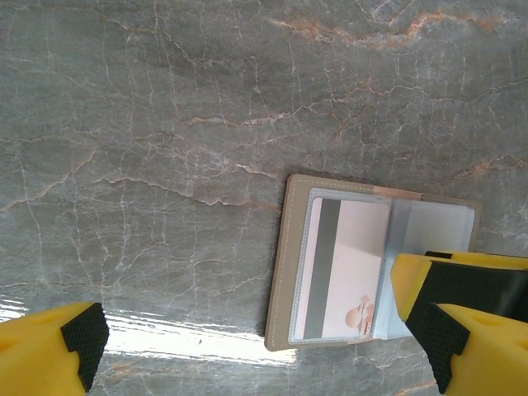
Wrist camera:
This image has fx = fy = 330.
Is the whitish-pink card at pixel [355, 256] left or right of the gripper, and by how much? 2.2 in right
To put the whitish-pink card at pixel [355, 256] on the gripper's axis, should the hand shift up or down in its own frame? down
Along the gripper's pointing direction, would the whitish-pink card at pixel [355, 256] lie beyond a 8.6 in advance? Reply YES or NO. NO
